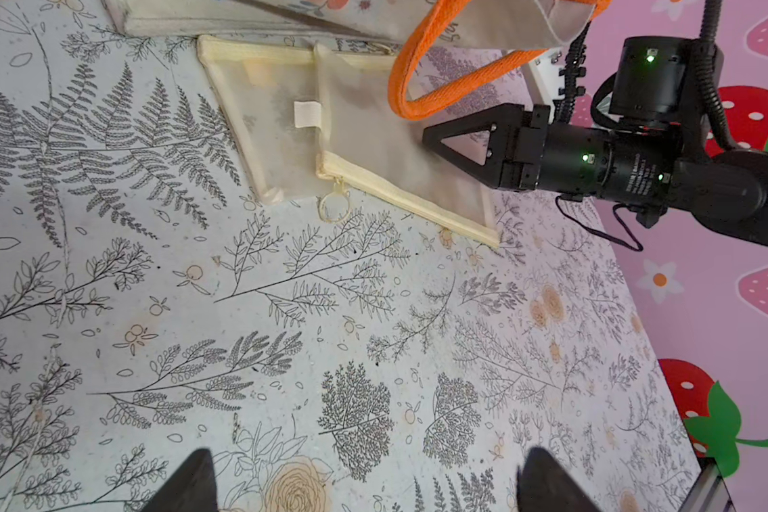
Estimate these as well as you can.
Operator: How far back from the lens is the floral-printed table cover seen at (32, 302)?
Robot: About 19.9 cm
Operator: Which way is the floral-printed table cover, left or right of the gripper jaws?
Robot: Left
